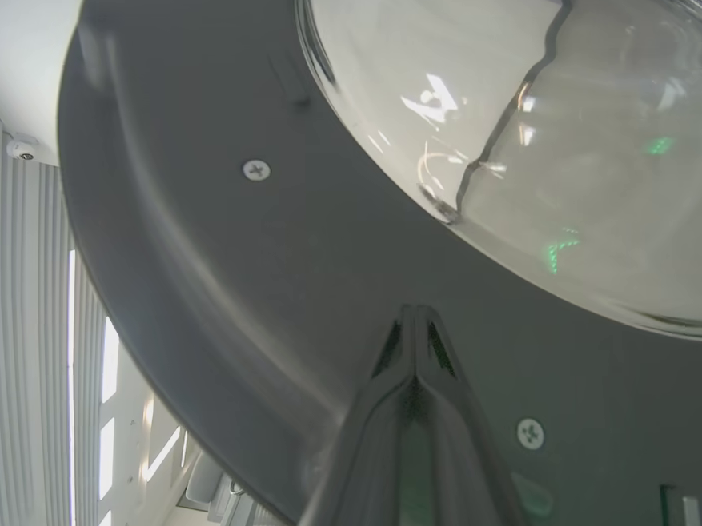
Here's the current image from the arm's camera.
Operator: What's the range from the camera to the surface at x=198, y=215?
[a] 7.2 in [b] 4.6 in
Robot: [b] 4.6 in
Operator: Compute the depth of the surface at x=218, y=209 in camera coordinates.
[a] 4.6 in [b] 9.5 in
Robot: [a] 4.6 in
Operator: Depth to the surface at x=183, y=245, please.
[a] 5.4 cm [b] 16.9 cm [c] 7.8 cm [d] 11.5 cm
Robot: [d] 11.5 cm
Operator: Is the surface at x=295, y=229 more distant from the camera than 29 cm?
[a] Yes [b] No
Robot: [b] No
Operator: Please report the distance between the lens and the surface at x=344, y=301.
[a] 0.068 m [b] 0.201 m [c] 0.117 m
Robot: [c] 0.117 m
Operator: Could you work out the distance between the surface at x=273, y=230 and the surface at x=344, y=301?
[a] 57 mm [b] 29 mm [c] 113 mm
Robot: [b] 29 mm
